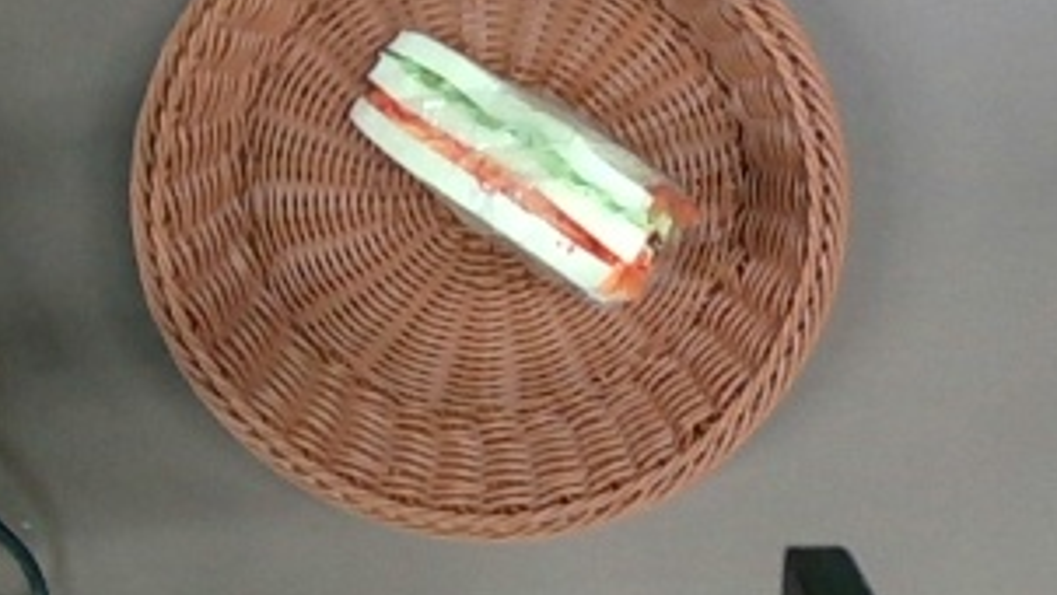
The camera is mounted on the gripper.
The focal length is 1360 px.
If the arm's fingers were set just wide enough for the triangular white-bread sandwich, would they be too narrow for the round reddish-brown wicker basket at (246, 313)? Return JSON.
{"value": "yes"}
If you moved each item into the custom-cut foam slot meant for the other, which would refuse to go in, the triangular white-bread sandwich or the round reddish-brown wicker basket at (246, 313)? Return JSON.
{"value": "the round reddish-brown wicker basket"}
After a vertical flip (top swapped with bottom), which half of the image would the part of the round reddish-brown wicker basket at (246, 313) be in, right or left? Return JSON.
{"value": "left"}
